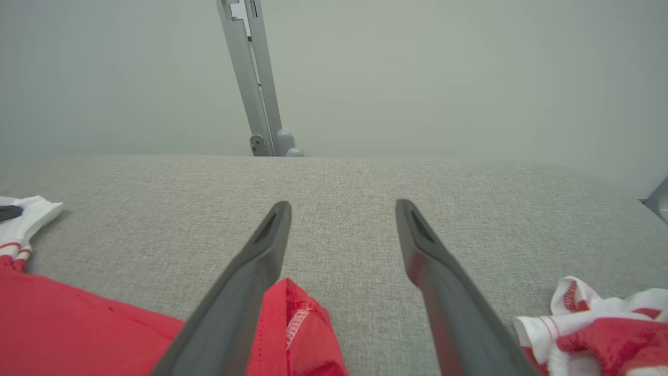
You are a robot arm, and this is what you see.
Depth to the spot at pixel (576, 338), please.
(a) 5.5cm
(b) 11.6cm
(b) 11.6cm
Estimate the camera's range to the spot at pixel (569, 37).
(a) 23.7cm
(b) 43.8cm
(b) 43.8cm
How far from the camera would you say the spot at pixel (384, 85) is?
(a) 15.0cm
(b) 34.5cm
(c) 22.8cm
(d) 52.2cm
(d) 52.2cm
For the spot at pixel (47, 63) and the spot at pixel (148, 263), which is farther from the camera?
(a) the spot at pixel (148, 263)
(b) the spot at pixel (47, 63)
(b) the spot at pixel (47, 63)
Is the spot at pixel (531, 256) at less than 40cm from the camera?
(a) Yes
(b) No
(a) Yes
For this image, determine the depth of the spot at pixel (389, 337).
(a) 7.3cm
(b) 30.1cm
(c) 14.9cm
(c) 14.9cm
